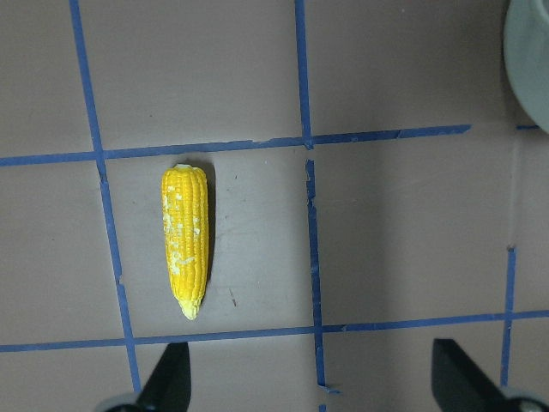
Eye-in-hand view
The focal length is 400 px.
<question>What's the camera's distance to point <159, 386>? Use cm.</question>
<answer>11.5 centimeters</answer>
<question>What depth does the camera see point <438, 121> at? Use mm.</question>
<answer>440 millimeters</answer>
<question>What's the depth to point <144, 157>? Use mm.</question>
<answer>449 millimeters</answer>
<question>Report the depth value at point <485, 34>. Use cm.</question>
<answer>41.7 centimeters</answer>
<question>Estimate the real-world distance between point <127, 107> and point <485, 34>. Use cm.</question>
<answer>38.7 centimeters</answer>
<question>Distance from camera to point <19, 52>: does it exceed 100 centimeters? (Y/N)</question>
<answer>N</answer>
